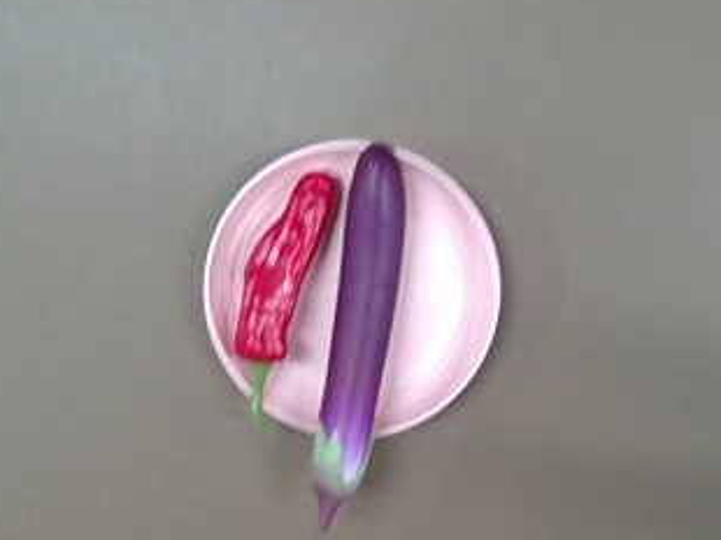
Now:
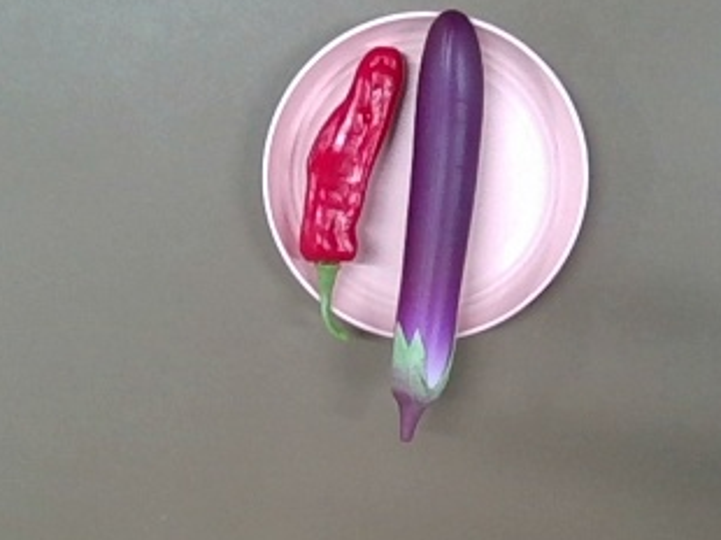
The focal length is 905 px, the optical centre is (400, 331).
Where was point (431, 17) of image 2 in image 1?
[361, 147]
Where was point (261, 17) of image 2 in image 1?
[211, 136]
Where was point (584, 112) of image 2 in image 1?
[500, 235]
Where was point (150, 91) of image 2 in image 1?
[107, 198]
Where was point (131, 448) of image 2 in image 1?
[74, 521]
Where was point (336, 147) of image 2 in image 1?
[270, 260]
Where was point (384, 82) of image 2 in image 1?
[318, 202]
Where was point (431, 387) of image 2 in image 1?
[346, 483]
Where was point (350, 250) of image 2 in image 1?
[279, 352]
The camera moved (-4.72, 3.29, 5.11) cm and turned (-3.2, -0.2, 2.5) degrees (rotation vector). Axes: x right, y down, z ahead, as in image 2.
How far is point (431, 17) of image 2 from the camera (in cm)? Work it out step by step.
Match in image 1: (361, 147)
Lens distortion: small
Without the rotation = (361, 147) rotated by (3.2, 0.2, -2.5) degrees = (354, 96)
Shift in y = 96 − 17 = 79 px
Pixels from centre = 96 − 331 = -235 px
Depth = (focal length × move down − pixels from centre × move ahead) ÷ shift = (905 × 3.29 − (-235) × 5.11) ÷ 79 = (2977.45 − (-1200.85)) ÷ 79 = 4178.3 ÷ 79 = 52.9 cm
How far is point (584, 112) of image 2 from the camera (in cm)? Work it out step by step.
Match in image 1: (500, 235)
Lens distortion: small
Without the rotation = (500, 235) rotated by (3.2, 0.2, -2.5) degrees = (499, 179)
Shift in x = 499 − 584 = -85 px
Pixels from centre = 499 − 400 = 99 px
Depth = (focal length × move right − pixels from centre × move ahead) ÷ shift = (905 × (-4.72) − 99 × 5.11) ÷ (-85) = (-4271.6 − 505.89) ÷ (-85) = -4777.49 ÷ (-85) = 56.2 cm
